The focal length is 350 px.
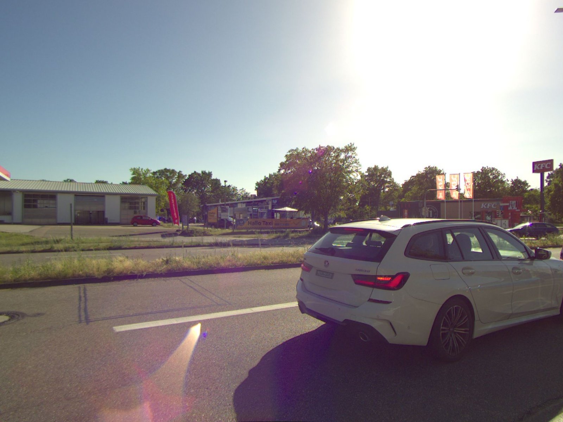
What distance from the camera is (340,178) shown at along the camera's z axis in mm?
34315

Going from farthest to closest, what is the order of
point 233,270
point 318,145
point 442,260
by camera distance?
point 318,145
point 233,270
point 442,260

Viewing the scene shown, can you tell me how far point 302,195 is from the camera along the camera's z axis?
1244 inches

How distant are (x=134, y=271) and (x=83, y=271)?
1055 mm

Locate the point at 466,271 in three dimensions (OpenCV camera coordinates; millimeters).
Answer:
(2038, 639, 3823)

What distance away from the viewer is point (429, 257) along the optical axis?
145 inches

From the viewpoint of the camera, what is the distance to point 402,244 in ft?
11.9

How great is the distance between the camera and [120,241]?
19258 millimetres

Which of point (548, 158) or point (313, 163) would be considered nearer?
point (313, 163)

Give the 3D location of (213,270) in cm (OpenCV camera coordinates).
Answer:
(-172, 146, 882)

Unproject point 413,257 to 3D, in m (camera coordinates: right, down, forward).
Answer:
(1.36, 0.45, 3.56)

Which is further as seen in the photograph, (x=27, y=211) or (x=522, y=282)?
(x=27, y=211)

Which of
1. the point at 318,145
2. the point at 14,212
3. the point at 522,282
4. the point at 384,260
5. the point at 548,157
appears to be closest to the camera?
the point at 384,260

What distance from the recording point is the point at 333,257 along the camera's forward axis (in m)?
3.71

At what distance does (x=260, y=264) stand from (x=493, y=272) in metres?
6.37

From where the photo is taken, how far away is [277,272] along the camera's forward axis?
28.4 feet

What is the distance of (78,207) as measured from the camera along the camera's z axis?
164 ft

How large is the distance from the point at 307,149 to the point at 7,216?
41.0 m

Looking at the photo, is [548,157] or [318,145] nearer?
[318,145]

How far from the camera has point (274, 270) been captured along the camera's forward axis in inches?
341

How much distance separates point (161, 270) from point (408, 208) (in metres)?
76.3

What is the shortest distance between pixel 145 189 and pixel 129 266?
165ft

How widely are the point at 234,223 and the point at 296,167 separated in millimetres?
8298
